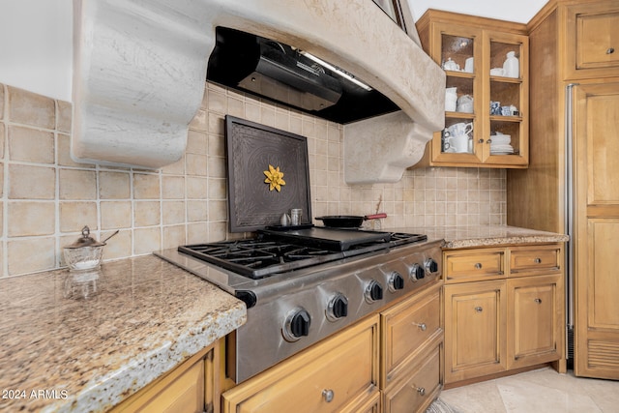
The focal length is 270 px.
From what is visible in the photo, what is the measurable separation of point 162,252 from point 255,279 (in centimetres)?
57

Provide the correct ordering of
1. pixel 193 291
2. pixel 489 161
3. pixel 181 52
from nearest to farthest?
pixel 193 291 < pixel 181 52 < pixel 489 161

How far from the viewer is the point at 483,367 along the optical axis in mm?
1565

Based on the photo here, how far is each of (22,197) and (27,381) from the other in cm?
72

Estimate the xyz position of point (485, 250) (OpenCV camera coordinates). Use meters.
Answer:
(1.02, 0.26, 1.56)

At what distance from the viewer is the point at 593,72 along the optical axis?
5.62 feet

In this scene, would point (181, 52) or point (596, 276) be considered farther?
point (596, 276)

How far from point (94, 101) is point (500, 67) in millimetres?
2582

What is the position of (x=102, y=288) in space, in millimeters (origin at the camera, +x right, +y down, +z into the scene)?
(-471, 187, 611)

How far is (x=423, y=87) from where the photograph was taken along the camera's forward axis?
4.68ft

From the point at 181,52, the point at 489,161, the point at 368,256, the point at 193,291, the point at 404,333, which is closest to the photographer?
the point at 193,291

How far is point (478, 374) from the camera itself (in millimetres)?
1557

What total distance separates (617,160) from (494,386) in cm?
159

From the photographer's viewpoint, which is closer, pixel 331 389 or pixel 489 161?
pixel 331 389

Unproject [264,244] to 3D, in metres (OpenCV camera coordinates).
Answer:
(-0.18, 0.15, 1.09)

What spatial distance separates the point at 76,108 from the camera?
722 mm

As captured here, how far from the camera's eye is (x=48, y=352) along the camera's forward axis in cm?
34

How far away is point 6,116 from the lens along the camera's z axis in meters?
0.72

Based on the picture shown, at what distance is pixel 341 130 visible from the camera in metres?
1.86

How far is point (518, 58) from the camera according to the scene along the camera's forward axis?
79.7 inches

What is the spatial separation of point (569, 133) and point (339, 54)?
1790mm

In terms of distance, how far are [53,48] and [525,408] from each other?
254cm

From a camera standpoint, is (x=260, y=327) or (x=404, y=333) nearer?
(x=260, y=327)
